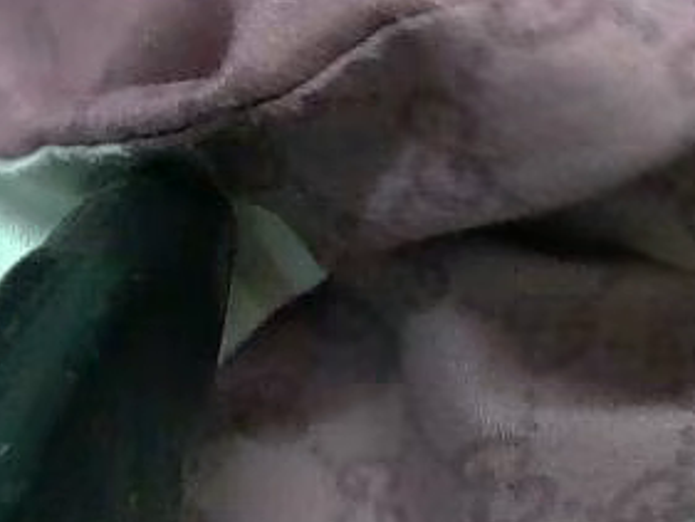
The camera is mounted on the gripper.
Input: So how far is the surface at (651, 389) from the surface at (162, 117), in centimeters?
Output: 5.3 cm
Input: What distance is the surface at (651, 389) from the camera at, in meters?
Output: 0.097 m
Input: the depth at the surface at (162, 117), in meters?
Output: 0.082 m
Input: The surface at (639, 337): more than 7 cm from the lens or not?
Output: Yes
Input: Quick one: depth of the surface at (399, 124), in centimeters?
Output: 7.9 cm
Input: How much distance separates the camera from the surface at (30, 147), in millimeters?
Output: 108 mm
